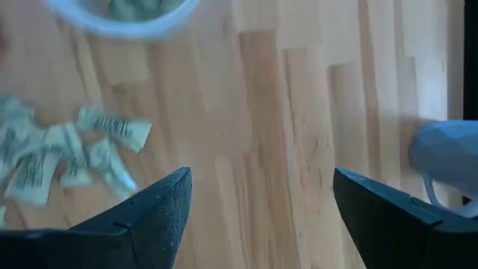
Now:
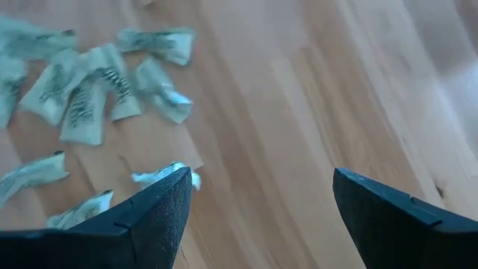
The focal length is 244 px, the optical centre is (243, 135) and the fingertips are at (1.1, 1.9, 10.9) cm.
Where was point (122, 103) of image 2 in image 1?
[73, 175]
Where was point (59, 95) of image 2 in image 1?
[8, 157]
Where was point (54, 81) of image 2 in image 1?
[4, 142]
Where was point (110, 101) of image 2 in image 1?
[61, 169]
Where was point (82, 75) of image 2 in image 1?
[36, 146]
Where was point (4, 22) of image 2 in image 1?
out of view
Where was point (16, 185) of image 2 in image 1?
out of view
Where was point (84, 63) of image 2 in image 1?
[39, 136]
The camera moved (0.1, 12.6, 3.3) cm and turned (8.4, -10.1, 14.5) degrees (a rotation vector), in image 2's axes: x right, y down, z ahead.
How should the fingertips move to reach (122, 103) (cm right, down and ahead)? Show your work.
Same point in image 1: (73, 175)
Lens distortion: small
Corrected for the turn = (73, 175) rotated by (-8.4, 10.1, -14.5) degrees = (143, 242)
Shift in y = 242 - 103 = 139 px
Pixels from centre = 242 - 135 = 107 px
Depth = (focal length * move down - pixels from centre * move ahead) / shift = (244 * 12.6 - 107 * 3.3) / 139 = (3074.4 - 353.1) / 139 = 2721.3 / 139 = 19.6 cm
Right of the camera = (x - centre x) * depth / focal length = (122 - 243) * 19.6 / 244 = -9.7 cm
Down from the camera = (y - centre y) * depth / focal length = (103 - 135) * 19.6 / 244 = -2.6 cm
Offset = (right, down, depth) - fingertips = (-9.7, -2.6, 19.6) - (1.1, 1.9, 10.9) = (-10.8, -4.5, 8.7) cm
Would closing now pinch that exact spot? no
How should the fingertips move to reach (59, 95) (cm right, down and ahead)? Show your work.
Same point in image 1: (8, 157)
Lens distortion: small
Corrected for the turn = (8, 157) rotated by (-8.4, 10.1, -14.5) degrees = (88, 236)
Shift in y = 236 - 95 = 141 px
Pixels from centre = 236 - 135 = 101 px
Depth = (focal length * move down - pixels from centre * move ahead) / shift = (244 * 12.6 - 101 * 3.3) / 141 = (3074.4 - 333.3) / 141 = 2741.1 / 141 = 19.4 cm
Right of the camera ≈ -14.8 cm
Down from the camera ≈ -3.2 cm
Offset = (right, down, depth) - fingertips = (-14.8, -3.2, 19.4) - (1.1, 1.9, 10.9) = (-15.9, -5.1, 8.5) cm
Would closing now pinch that exact spot? no
